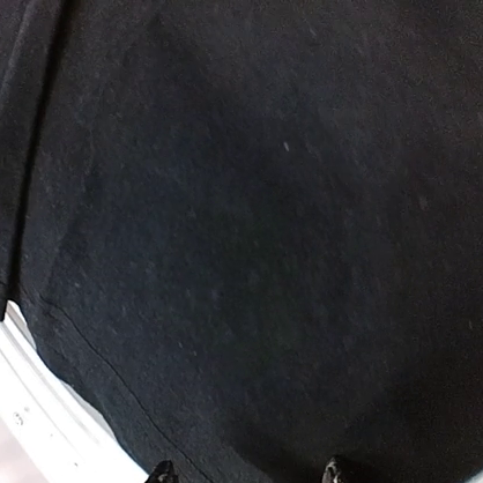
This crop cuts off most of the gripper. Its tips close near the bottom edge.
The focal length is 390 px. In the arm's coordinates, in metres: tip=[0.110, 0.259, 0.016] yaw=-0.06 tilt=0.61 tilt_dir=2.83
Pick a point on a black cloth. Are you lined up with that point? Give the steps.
Black cloth: pixel (297, 231)
Where the gripper would land if it went straight down: (269, 455)
Error right in the picture ≈ 0.006 m
Error up in the picture ≈ 0.062 m
Picture right, in the arm's axes = (cos(yaw), sin(yaw)) = (cos(-0.06), sin(-0.06)) = (0.998, -0.060)
Picture up, in the arm's axes = (-sin(yaw), cos(yaw)) = (0.060, 0.998)
Move = error right · picture right + error up · picture up = 0.006 · (0.998, -0.060) + 0.062 · (0.060, 0.998) = (0.010, 0.062) m
Goal = tip + move = (0.110, 0.259) + (0.010, 0.062) = (0.120, 0.321) m
Length of the move = √(0.010² + 0.062²) = 0.063 m
Lined up (within 0.02 m)? 0.063 ≥ 0.02, so no
